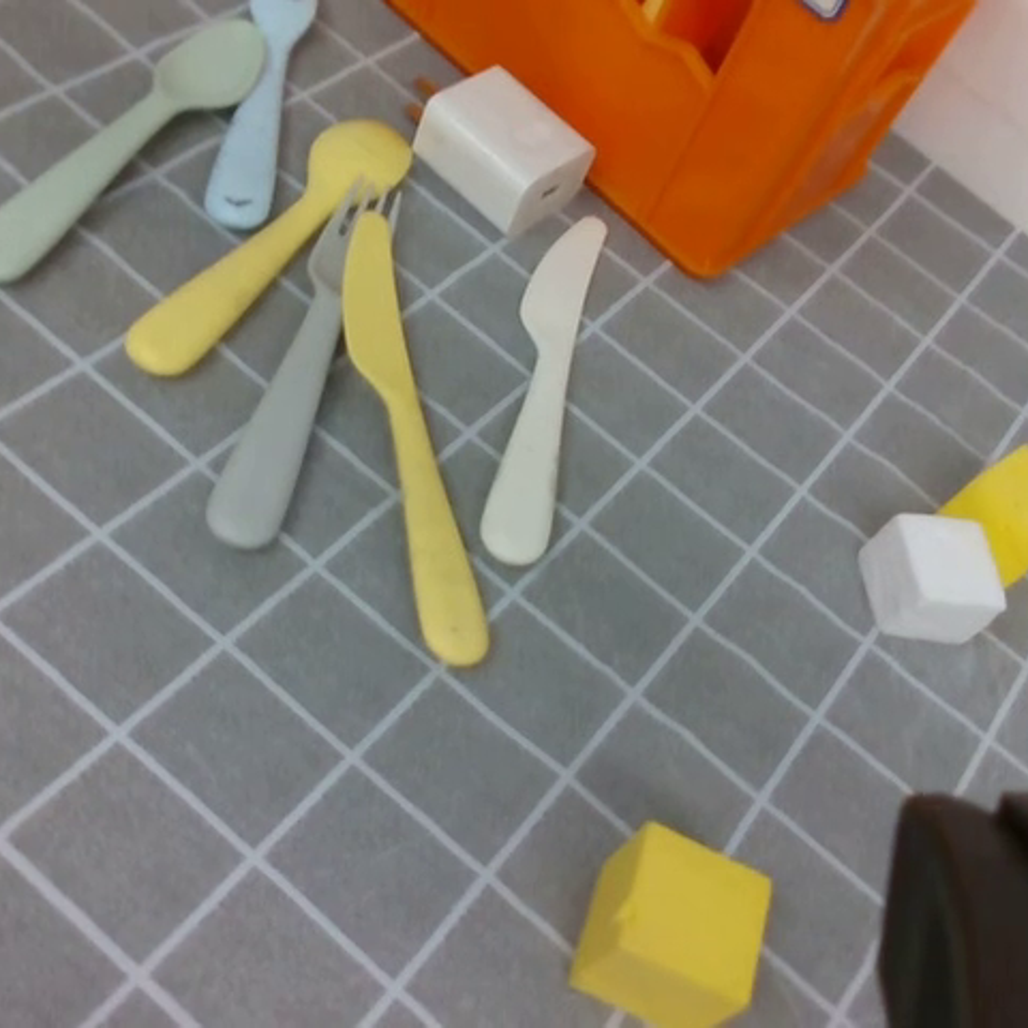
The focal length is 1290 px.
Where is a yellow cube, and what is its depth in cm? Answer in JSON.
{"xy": [671, 934], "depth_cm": 32.2}
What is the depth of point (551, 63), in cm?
51.2
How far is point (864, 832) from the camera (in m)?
0.40
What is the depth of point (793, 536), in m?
0.46
